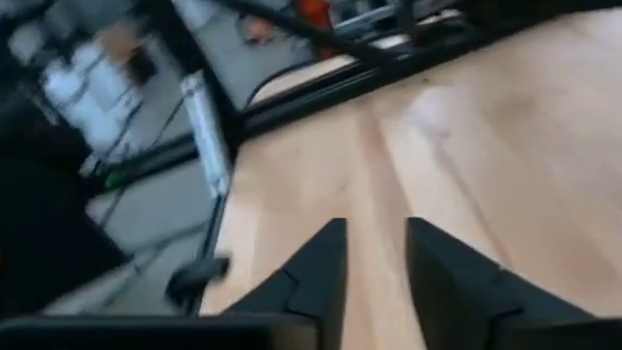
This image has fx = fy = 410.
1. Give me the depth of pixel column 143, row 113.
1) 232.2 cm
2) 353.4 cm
2)
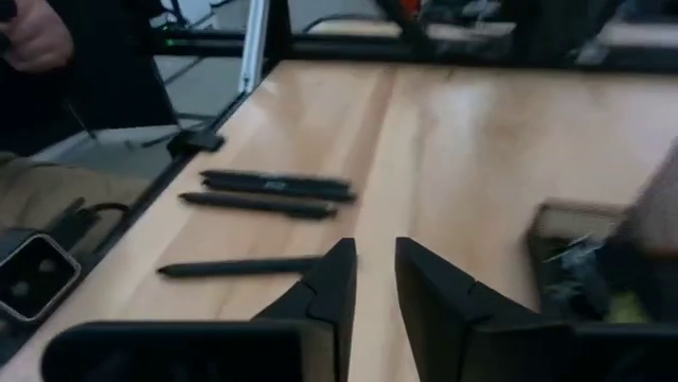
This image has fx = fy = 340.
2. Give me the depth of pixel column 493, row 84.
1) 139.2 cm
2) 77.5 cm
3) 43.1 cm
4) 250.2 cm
3)
